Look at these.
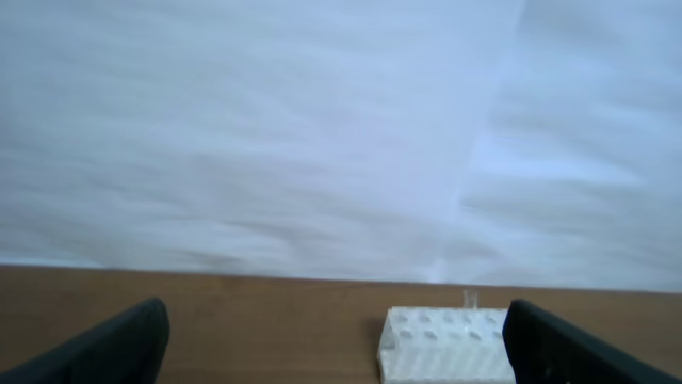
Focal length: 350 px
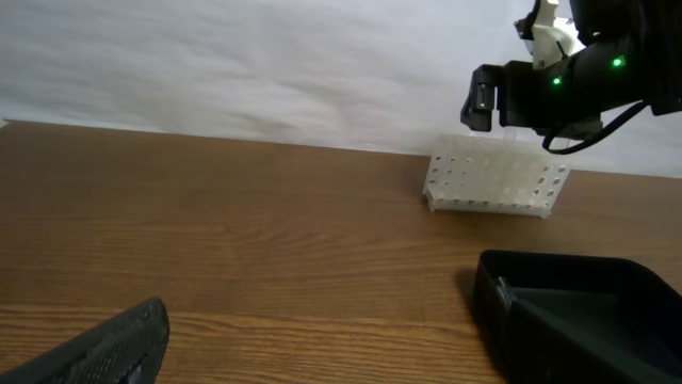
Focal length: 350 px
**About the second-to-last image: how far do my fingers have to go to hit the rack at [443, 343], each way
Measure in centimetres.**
Right by 12.0 cm; down by 26.1 cm; forward by 21.4 cm.

